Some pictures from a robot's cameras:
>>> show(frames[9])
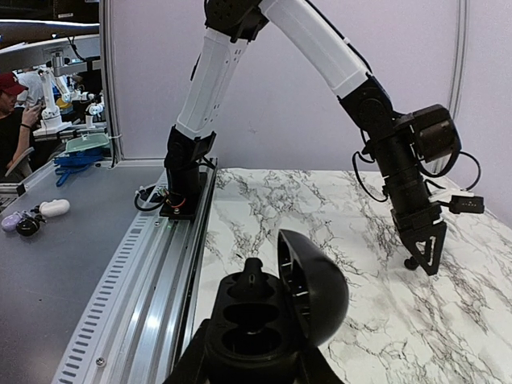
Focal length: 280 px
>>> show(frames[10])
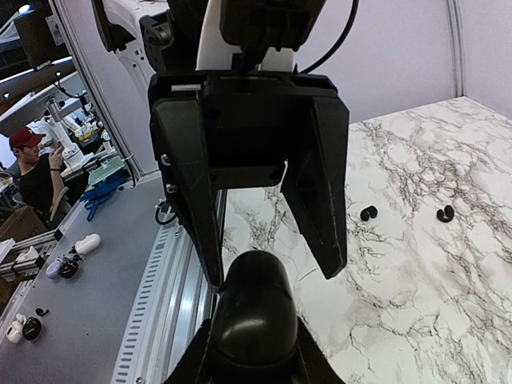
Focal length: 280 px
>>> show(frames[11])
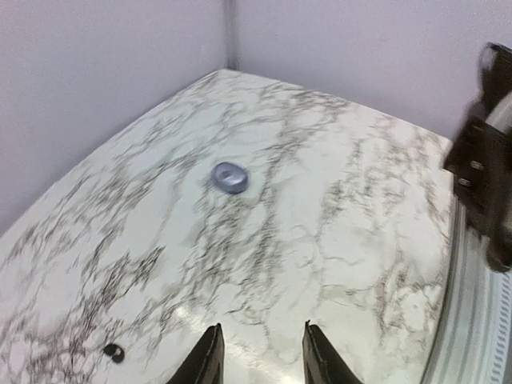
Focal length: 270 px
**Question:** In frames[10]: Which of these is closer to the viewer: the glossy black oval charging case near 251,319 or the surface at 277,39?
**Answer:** The glossy black oval charging case near 251,319

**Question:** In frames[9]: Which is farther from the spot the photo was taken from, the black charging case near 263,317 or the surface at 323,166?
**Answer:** The surface at 323,166

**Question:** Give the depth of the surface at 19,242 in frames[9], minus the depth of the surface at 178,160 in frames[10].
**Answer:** 28.1 cm

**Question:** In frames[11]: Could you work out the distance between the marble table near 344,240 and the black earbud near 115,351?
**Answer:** 34.3 cm

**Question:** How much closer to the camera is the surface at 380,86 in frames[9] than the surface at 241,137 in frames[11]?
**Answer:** 21.4 cm

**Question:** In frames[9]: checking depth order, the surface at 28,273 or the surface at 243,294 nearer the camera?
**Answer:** The surface at 243,294

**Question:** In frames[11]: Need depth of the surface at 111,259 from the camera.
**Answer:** 34.9 cm

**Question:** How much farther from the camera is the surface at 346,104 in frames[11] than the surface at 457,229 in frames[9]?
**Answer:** 15.4 cm

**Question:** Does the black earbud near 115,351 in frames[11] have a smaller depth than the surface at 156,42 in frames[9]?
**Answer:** Yes

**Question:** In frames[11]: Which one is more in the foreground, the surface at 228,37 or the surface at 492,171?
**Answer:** The surface at 492,171

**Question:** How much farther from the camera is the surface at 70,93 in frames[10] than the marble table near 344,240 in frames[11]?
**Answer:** 36.3 cm

